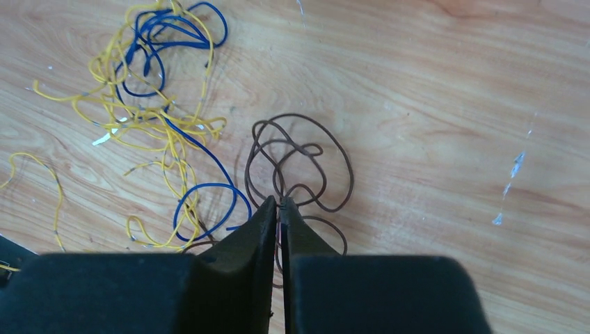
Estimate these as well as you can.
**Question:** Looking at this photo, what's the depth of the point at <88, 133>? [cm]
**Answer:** around 22cm

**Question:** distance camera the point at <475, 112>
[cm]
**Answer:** around 17cm

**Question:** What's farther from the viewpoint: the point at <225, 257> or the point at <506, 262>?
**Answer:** the point at <506, 262>

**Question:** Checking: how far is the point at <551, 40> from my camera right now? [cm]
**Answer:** around 16cm

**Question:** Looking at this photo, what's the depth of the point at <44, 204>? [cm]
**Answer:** around 23cm

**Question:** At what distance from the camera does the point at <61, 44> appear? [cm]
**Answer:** around 22cm

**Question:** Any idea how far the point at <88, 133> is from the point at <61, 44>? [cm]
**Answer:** around 7cm

